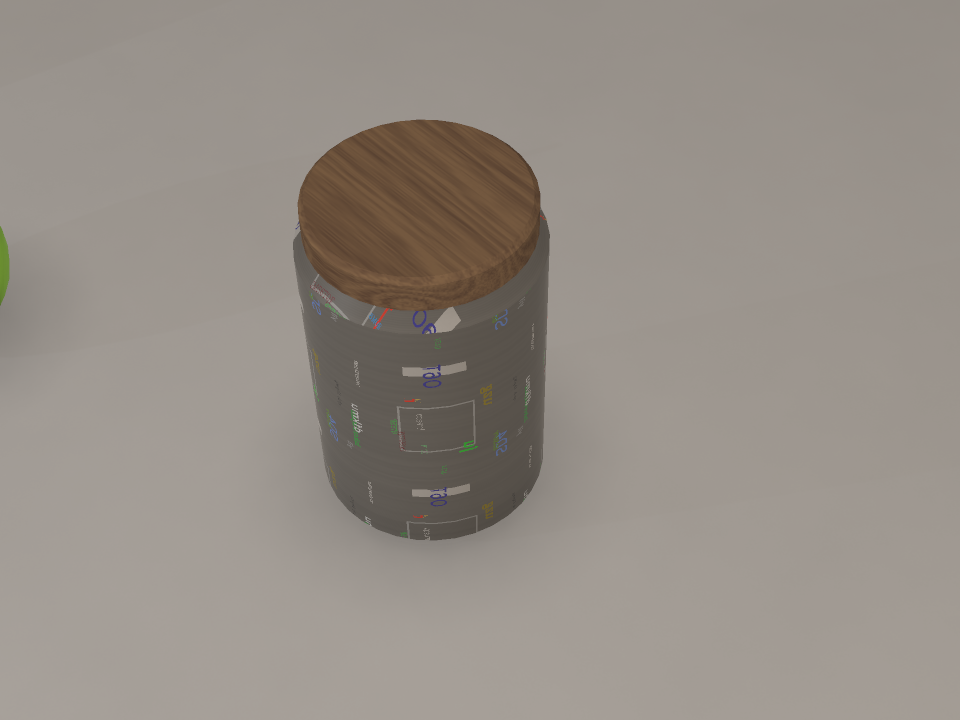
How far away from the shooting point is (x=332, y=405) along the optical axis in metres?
0.519

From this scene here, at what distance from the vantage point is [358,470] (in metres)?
0.536

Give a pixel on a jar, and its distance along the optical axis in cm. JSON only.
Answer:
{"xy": [426, 324], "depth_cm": 46.8}

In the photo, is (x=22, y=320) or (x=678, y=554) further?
(x=22, y=320)

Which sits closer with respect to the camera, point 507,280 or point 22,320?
point 507,280

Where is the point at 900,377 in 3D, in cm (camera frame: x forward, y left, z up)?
(61.2, -17.2, -0.7)

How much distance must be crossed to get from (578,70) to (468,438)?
29.5 cm

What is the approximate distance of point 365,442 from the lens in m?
0.519

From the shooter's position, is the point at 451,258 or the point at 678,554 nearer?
the point at 451,258

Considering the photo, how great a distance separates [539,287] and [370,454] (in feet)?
0.289

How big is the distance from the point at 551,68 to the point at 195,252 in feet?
0.680

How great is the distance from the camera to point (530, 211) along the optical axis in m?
0.475

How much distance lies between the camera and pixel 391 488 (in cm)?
53.3

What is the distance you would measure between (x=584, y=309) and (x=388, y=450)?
154 mm

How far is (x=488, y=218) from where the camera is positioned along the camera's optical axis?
1.554ft

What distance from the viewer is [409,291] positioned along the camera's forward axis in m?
0.459

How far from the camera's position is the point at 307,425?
0.599m

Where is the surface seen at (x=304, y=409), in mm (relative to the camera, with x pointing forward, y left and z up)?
(604, 71, -20)
